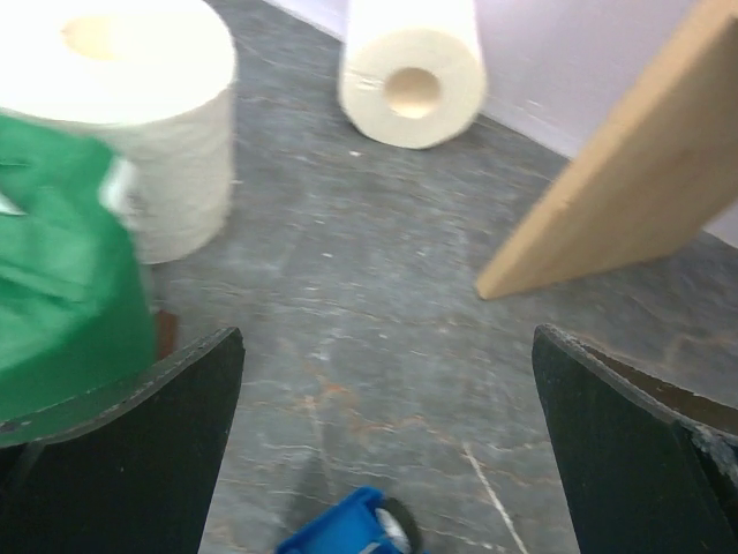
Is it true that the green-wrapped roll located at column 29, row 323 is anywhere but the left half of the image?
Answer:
No.
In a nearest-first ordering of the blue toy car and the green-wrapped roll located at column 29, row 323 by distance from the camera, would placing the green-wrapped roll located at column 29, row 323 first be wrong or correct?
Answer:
Correct.
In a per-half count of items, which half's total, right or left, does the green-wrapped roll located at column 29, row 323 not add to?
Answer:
Right.
